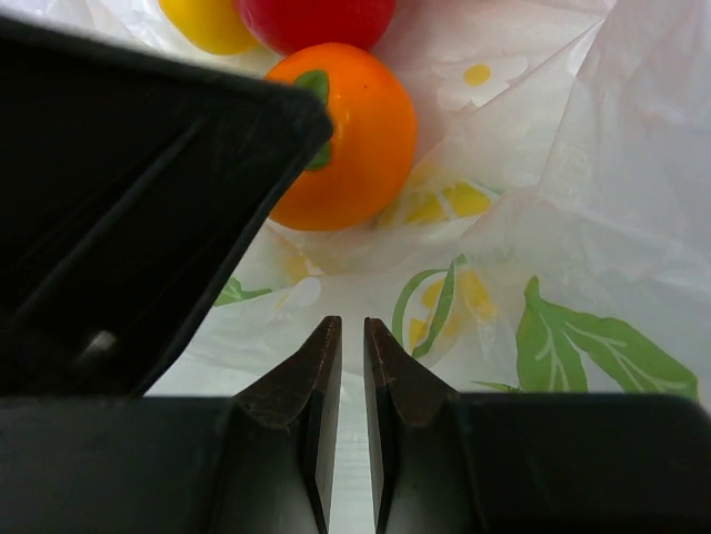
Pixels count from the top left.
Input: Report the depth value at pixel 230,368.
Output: 26.0 centimetres.
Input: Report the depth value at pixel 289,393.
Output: 8.2 centimetres.
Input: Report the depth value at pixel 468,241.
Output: 19.8 centimetres.
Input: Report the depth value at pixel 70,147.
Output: 7.0 centimetres.
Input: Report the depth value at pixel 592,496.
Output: 2.9 centimetres.
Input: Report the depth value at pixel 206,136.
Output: 8.3 centimetres.
